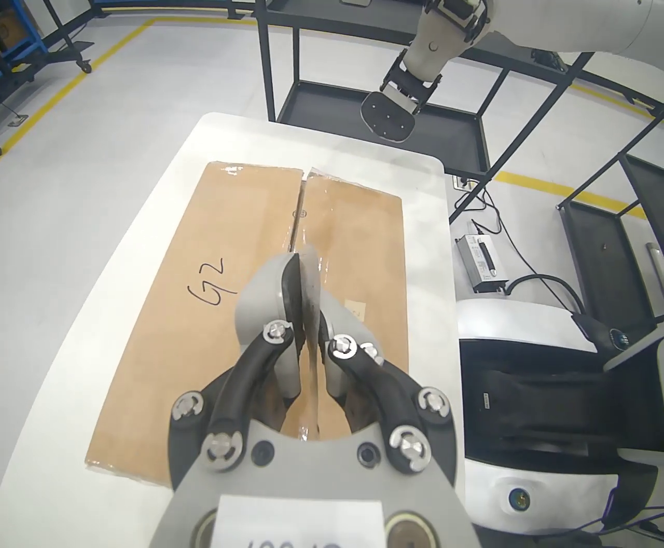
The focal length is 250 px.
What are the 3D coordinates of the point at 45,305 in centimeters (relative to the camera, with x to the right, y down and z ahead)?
(-117.0, 11.7, 98.5)

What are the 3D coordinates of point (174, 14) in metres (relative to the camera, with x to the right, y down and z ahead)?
(-1.431, -2.645, 2.234)

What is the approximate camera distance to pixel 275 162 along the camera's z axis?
0.536 m

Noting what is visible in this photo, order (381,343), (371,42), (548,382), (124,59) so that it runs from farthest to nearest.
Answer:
(371,42) → (124,59) → (548,382) → (381,343)

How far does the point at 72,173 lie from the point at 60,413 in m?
1.624

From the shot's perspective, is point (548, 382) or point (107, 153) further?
point (107, 153)

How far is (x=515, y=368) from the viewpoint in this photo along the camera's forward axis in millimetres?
692

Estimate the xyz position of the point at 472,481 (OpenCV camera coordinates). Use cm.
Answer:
(33.7, 44.2, 50.6)

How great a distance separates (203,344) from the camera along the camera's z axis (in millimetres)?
200

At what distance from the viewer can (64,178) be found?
127.6cm

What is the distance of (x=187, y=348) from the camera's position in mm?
197

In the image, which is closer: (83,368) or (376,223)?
(376,223)

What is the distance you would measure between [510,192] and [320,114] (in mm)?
1199

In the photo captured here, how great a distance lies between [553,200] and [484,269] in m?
0.828

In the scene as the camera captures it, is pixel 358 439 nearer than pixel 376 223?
Yes

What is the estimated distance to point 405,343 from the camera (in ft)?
0.717

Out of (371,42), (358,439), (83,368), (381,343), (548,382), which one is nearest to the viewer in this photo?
(358,439)

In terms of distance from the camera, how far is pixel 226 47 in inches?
76.64

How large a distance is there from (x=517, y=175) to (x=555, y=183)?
26.0 cm

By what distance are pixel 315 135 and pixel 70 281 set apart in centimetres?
122.9

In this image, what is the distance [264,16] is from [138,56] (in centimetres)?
220.4

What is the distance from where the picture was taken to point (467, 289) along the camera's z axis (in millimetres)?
1132

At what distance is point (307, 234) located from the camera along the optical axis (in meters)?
0.252
